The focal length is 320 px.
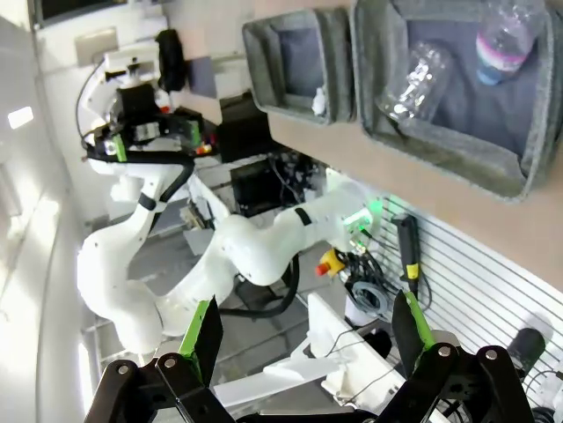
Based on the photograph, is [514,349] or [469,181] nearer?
[469,181]

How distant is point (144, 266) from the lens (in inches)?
164.64

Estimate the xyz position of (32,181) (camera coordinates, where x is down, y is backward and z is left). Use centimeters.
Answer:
(-45.6, -288.9, 281.0)

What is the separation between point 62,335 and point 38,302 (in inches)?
17.48

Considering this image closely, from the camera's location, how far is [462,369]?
0.08 m

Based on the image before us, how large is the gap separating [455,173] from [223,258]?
1.785 ft

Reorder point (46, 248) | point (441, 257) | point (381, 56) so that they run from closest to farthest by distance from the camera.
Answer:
1. point (381, 56)
2. point (441, 257)
3. point (46, 248)

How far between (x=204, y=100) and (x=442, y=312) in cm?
170.6

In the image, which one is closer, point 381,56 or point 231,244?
point 381,56

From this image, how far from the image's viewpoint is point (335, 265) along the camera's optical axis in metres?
1.05

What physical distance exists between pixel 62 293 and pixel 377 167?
11.628ft

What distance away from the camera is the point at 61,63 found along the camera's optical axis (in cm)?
380.6

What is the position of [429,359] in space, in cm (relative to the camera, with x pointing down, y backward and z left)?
(4.4, -8.8, -4.8)

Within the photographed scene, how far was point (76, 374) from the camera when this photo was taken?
2384 millimetres

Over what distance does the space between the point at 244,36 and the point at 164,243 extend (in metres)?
4.39

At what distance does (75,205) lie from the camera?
4.45m

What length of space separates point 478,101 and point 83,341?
3827mm

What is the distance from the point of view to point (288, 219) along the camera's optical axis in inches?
31.42

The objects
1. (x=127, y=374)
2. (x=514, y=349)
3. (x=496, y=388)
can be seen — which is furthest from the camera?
(x=514, y=349)

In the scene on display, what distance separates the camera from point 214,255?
0.75m

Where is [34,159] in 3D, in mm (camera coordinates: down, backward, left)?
(-743, -3073, 2969)

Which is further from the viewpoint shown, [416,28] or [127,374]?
[416,28]

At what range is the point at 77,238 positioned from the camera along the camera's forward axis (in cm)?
410.5
